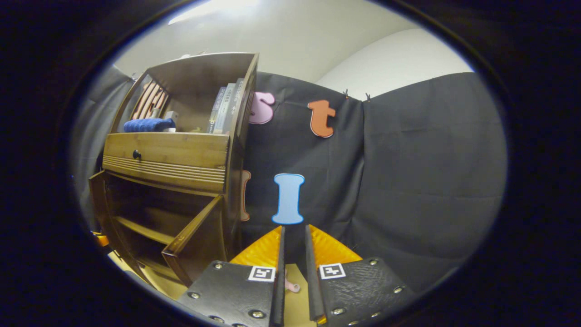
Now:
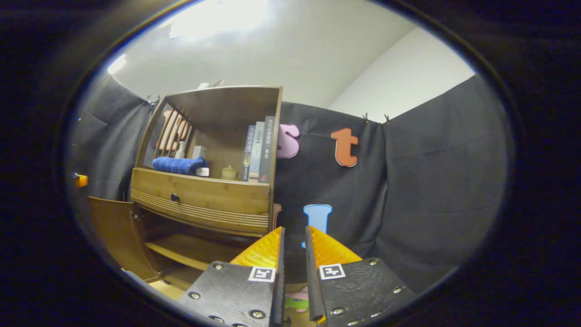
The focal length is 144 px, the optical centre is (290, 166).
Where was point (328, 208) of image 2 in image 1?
[301, 178]
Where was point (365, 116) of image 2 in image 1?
[345, 92]
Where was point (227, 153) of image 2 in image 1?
[199, 118]
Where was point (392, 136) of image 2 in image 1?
[372, 113]
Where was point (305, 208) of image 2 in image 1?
[276, 177]
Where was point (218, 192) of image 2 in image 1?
[176, 145]
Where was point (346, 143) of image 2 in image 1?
[322, 114]
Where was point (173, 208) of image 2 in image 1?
[134, 168]
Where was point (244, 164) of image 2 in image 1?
[210, 122]
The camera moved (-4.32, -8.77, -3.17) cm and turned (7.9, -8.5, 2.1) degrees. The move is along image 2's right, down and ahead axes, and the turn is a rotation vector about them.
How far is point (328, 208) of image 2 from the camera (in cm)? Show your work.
Match in image 1: (301, 178)
Lens distortion: too large to triangulate
Estimated depth ≈ 73.2 cm
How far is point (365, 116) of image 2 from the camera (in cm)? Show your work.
Match in image 1: (345, 92)
Lens distortion: too large to triangulate
Estimated depth ≈ 96.6 cm
